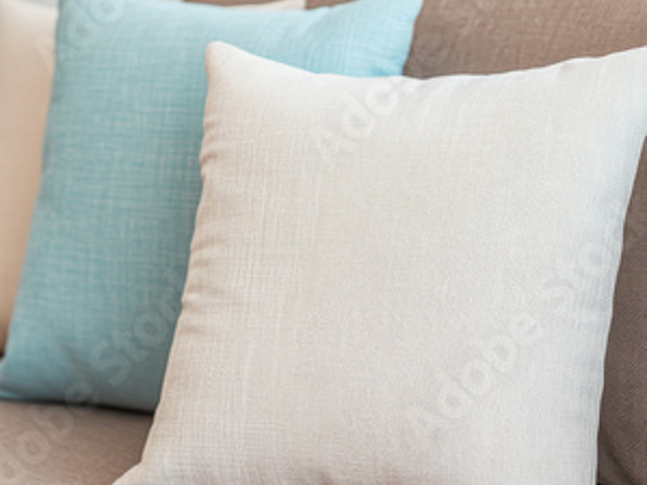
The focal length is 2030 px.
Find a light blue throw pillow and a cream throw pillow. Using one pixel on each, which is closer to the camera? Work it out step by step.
Light blue throw pillow: at (146, 178), depth ≈ 215.4 cm
Cream throw pillow: at (5, 174), depth ≈ 240.8 cm
Depths: 215.4 < 240.8
Closer to the camera: light blue throw pillow
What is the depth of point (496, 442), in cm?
178.3
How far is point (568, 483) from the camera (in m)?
1.796
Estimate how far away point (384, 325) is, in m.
1.826
